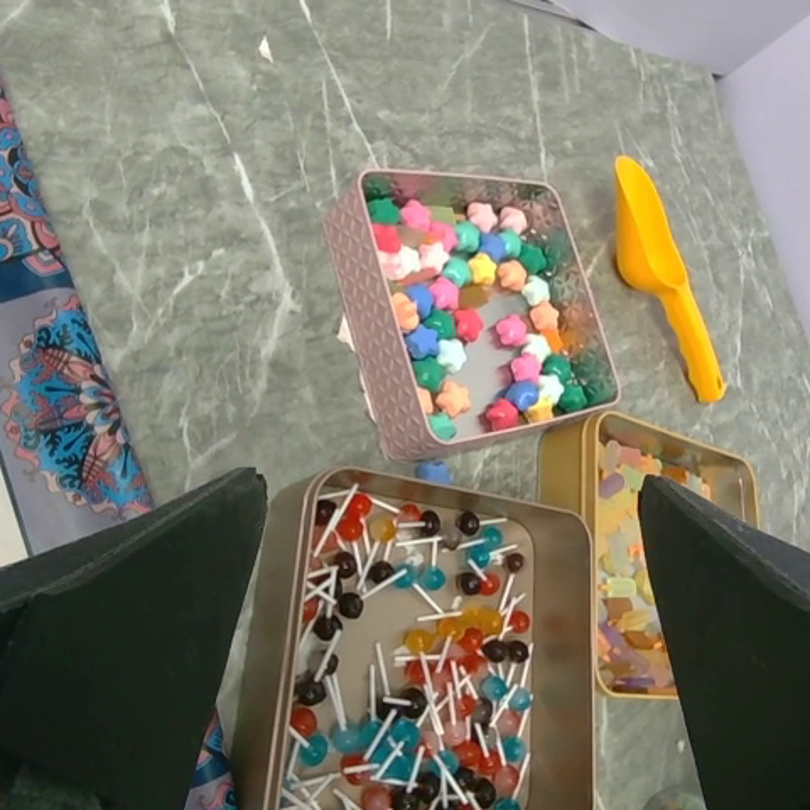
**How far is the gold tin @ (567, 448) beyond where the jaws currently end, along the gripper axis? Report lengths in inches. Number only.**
7.4

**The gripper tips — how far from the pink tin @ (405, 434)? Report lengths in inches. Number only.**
9.3

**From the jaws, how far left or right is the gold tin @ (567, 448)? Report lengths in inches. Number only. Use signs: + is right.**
2.6

